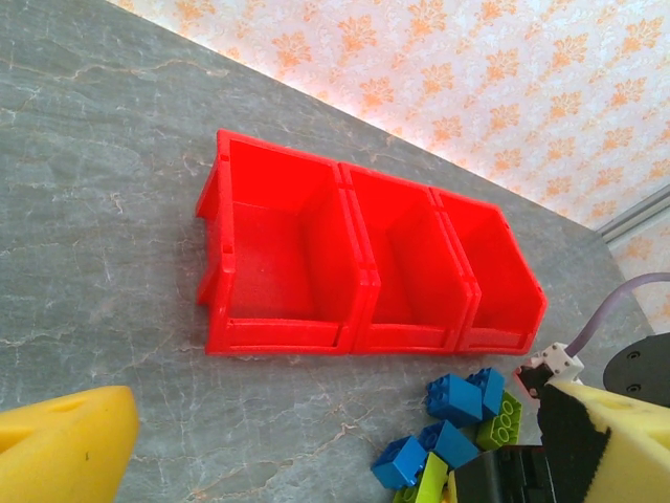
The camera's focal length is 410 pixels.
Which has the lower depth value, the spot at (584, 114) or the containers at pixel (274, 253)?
the containers at pixel (274, 253)

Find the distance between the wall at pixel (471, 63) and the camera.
60.4 centimeters

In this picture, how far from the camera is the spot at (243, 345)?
30.3 centimeters

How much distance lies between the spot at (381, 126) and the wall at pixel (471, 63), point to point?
15.9 centimeters

